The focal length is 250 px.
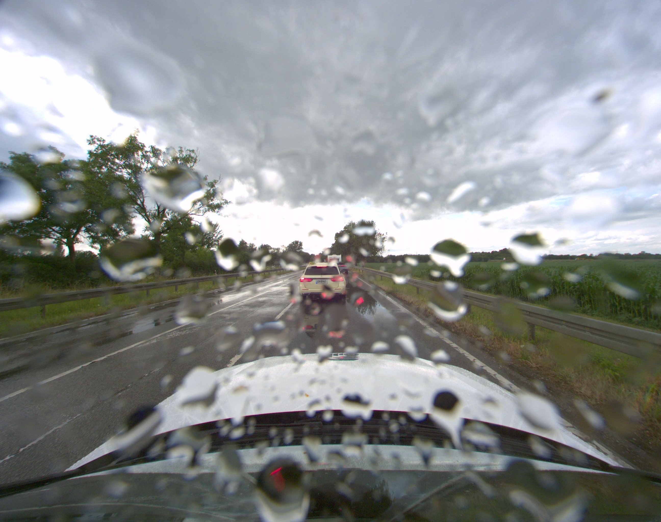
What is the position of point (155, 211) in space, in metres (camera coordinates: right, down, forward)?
(-14.25, -3.77, 19.64)

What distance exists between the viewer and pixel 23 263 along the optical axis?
65.0ft

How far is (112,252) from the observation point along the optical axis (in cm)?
2884

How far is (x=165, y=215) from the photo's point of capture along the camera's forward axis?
57.7 feet

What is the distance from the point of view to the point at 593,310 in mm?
10043

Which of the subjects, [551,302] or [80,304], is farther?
[551,302]

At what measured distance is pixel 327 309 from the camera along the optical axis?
29.0 ft

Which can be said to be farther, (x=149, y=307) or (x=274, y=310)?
(x=149, y=307)

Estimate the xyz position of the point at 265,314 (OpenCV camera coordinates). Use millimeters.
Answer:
(-2044, 1578, 7211)

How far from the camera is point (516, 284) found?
14.9 m

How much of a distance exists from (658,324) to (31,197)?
36.5m

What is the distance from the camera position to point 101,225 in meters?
22.8

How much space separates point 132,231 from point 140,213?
1021 centimetres

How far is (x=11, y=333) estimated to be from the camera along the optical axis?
228 inches

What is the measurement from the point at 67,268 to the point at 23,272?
10.6ft

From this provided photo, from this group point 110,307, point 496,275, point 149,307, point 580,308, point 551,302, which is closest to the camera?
point 110,307

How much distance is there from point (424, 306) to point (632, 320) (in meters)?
7.57

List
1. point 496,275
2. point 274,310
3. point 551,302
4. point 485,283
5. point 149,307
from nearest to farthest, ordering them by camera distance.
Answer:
point 274,310 < point 149,307 < point 551,302 < point 496,275 < point 485,283

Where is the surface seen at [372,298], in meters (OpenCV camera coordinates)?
(1.49, 1.53, 9.81)

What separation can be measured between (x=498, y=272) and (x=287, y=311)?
15.2 meters

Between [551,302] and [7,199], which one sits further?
[7,199]

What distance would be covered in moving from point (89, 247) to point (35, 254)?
21.0 ft

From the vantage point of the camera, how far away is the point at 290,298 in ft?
33.9
